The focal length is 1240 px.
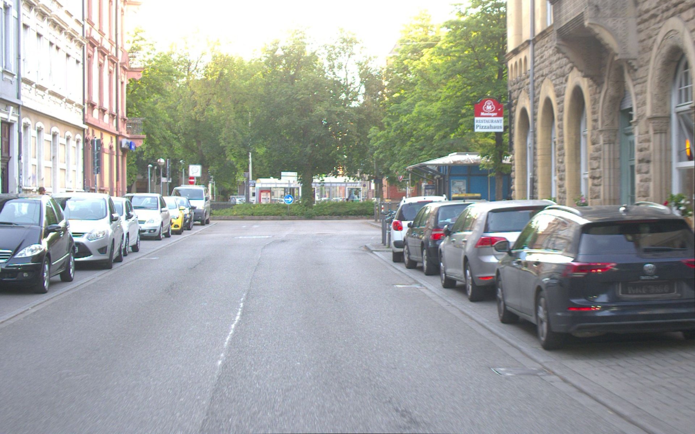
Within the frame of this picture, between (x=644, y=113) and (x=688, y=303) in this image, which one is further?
(x=644, y=113)

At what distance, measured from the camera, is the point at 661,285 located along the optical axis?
11.8m

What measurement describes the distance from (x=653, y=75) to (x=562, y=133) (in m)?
9.10

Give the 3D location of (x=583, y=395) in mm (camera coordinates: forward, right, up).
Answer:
(10261, 1969, -1506)

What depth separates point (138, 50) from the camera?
220 feet

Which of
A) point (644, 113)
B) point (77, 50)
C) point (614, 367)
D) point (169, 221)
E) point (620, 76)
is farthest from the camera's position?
point (77, 50)

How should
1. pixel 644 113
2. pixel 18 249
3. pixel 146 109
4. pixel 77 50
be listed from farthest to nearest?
pixel 146 109
pixel 77 50
pixel 644 113
pixel 18 249

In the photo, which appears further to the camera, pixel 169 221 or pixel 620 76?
pixel 169 221

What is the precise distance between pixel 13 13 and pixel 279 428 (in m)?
31.7

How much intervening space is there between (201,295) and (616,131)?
31.2ft

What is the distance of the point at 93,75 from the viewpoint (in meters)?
53.1

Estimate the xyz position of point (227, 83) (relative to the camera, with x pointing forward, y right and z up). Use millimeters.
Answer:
(78972, -7522, 8156)

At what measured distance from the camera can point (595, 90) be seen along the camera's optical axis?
2618 cm

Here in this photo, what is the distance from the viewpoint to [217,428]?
8530mm

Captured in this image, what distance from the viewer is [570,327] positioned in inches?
469

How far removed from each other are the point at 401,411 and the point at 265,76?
233 ft

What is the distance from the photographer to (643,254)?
38.9 feet

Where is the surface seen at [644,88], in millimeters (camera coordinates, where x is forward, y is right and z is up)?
(22459, 5422, 2245)

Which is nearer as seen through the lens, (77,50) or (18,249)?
(18,249)

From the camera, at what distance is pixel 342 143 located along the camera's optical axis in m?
78.0

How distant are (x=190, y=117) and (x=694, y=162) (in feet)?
200

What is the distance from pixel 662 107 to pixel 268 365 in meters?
12.0

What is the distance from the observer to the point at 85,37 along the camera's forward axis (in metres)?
50.5
